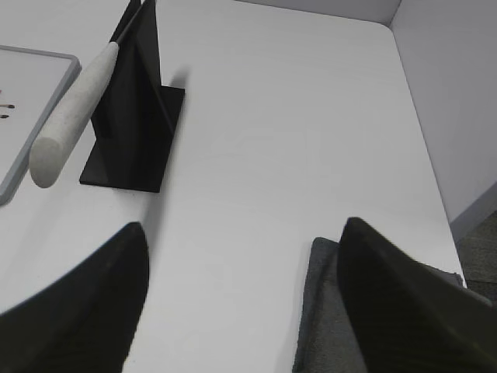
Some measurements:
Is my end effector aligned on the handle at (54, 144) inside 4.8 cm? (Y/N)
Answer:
N.
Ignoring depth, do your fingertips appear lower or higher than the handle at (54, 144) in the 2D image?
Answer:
The fingertips are lower in the 2D image.
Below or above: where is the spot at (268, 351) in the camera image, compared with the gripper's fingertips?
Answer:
The spot at (268, 351) appears below the gripper's fingertips in the camera image.
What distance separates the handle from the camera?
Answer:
About 22.3 cm from the camera.
